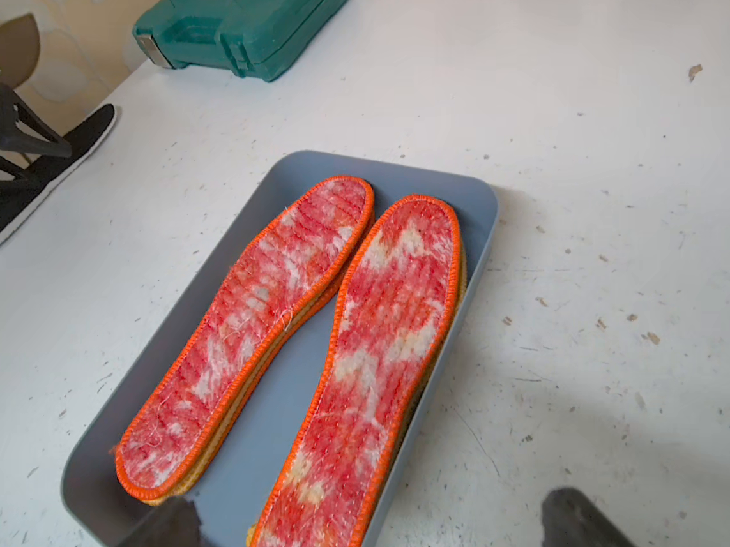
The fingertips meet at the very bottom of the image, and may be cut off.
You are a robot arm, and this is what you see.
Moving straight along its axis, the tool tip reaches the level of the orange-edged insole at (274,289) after 0.201 m.
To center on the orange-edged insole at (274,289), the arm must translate left.
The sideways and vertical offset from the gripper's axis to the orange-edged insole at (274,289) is 0.064 m to the left and 0.052 m down.
